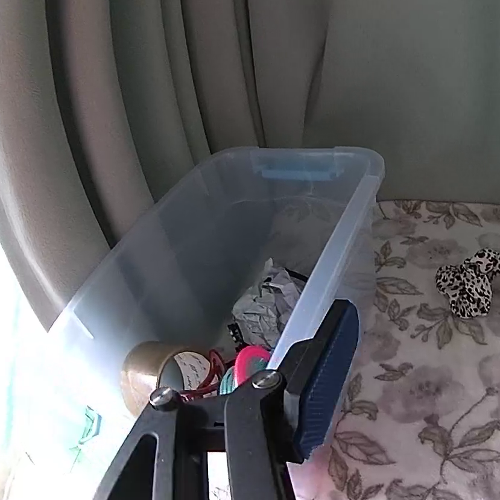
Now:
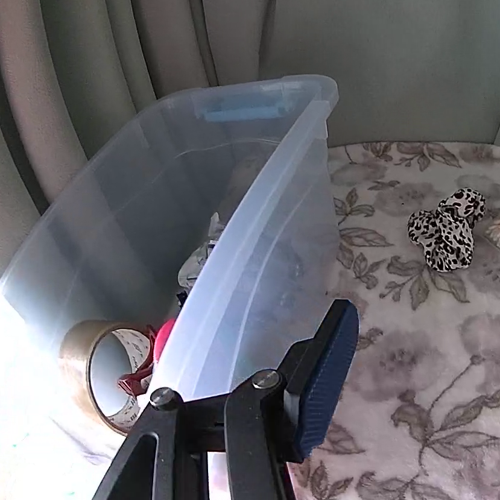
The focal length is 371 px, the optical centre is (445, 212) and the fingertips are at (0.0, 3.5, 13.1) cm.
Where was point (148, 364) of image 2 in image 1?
[208, 383]
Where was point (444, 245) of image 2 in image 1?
[467, 296]
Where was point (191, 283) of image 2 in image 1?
[248, 317]
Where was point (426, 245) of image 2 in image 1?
[451, 296]
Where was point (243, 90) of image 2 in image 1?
[299, 154]
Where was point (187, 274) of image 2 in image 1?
[243, 309]
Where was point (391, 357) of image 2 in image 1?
[419, 387]
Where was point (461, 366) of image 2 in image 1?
[478, 396]
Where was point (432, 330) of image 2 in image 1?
[454, 366]
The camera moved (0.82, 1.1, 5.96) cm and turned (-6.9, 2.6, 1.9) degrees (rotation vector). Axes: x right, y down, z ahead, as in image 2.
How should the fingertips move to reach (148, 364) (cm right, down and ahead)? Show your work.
Same point in image 1: (208, 383)
Lens distortion: too large to triangulate
Depth by eye ≈ 18.2 cm
Right of the camera ≈ -21.0 cm
Down from the camera ≈ 10.8 cm
From the fingertips = (right, down, depth) - fingertips = (-21.0, 10.8, 18.2) - (0.0, 3.5, 13.1) = (-21.0, 7.3, 5.1) cm
Between the fingers? no
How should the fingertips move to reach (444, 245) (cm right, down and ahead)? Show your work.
Same point in image 1: (467, 296)
Lens distortion: small
With the camera's turn undone = (467, 296) rotated by (6.9, -2.6, -1.9) degrees = (452, 249)
Parallax in x = 452 - 444 = 8 px, too small to triangulate
Depth by eye ≈ 31.9 cm
Right of the camera = (x - centre x) × depth / focal length = (444 - 445) × 31.9 / 371 = -0.1 cm
Down from the camera = (y - centre y) × depth / focal length = (245 - 212) × 31.9 / 371 = 2.8 cm
From the fingertips = (right, down, depth) - fingertips = (-0.1, 2.8, 31.9) - (0.0, 3.5, 13.1) = (-0.1, -0.7, 18.8) cm
Between the fingers? no
